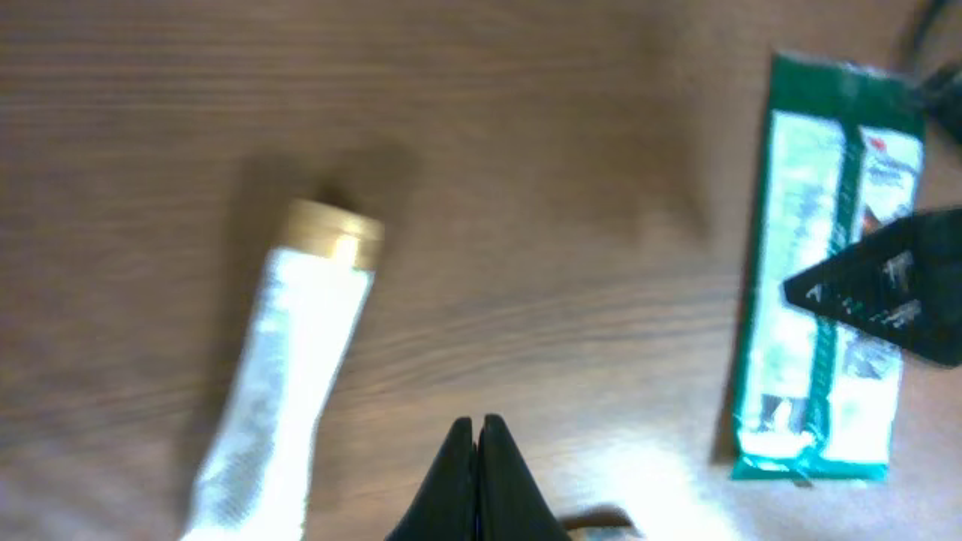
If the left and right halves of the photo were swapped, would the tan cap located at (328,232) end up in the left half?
No
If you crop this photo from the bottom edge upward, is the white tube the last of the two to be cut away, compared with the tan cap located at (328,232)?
No
